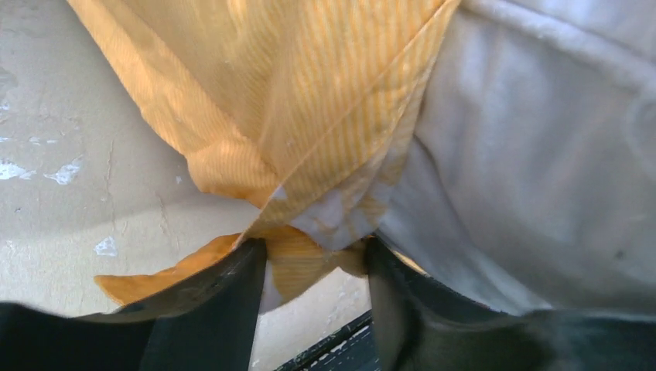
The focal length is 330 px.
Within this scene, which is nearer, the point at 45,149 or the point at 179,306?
the point at 179,306

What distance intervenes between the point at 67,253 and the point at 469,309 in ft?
1.03

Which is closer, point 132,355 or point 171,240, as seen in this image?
point 132,355

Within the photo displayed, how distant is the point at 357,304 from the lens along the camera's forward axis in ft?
1.47

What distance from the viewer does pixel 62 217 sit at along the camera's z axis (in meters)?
0.27

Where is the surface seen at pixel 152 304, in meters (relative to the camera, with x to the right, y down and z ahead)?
(-0.041, 0.026, 0.075)

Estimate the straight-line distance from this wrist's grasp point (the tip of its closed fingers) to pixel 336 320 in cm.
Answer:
31.1

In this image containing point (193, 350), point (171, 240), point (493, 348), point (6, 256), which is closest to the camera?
point (493, 348)

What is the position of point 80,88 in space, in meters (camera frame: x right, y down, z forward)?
(-0.221, -0.088, 0.288)

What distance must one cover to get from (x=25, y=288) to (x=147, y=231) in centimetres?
9.1

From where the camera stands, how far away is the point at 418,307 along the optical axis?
78 mm

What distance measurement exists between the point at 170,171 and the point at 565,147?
325 mm

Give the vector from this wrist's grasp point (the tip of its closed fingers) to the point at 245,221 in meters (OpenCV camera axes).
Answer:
(-0.088, 0.011, 0.216)

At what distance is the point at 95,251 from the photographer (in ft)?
0.92

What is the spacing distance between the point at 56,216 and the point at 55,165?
0.04m

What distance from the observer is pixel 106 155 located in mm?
293

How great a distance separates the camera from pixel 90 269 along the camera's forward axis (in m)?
0.28

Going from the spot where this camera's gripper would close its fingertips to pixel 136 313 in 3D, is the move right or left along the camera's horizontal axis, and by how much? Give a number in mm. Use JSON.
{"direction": "left", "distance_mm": 32}

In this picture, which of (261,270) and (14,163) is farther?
(14,163)

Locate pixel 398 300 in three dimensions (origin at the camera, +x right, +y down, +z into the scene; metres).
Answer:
(0.017, 0.029, 0.087)

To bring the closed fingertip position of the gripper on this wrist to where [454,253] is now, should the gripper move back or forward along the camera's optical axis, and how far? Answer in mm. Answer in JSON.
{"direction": "back", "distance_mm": 35}

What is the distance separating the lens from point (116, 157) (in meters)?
0.30

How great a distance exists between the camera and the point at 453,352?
5.0cm

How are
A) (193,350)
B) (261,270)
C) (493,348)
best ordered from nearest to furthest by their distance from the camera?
(493,348)
(193,350)
(261,270)

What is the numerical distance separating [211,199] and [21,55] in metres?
0.19

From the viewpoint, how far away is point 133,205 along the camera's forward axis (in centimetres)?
30.1

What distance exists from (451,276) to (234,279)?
73 mm
